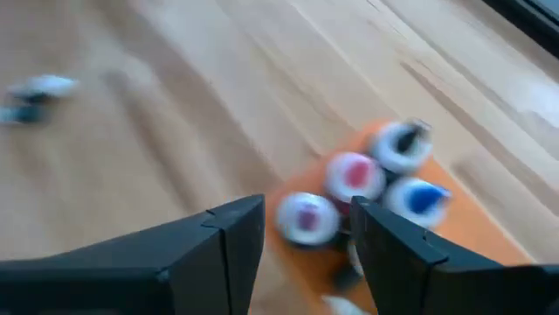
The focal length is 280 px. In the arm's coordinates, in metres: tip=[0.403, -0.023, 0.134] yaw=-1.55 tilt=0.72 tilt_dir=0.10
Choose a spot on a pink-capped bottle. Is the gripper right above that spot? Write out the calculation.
Pink-capped bottle: pixel (307, 217)
Where the gripper would land: (311, 222)
Gap right in the image ≈ -0.002 m
Gap up in the image ≈ 0.002 m
Image right, in the arm's axes = (cos(yaw), sin(yaw)) = (cos(-1.55), sin(-1.55)) = (0.021, -1.000)
Image up, in the arm's axes = (-sin(yaw), cos(yaw)) = (1.000, 0.021)
Move = gap right * image right + gap up * image up = -0.002 * (0.021, -1.000) + 0.002 * (1.000, 0.021) = (0.002, 0.002) m
Goal = tip + move = (0.403, -0.023) + (0.002, 0.002) = (0.405, -0.021) m
Distance to move = sqrt(0.002^2 + 0.002^2) = 0.003 m
Lined up (within 0.02 m)? 0.003 < 0.02, so yes
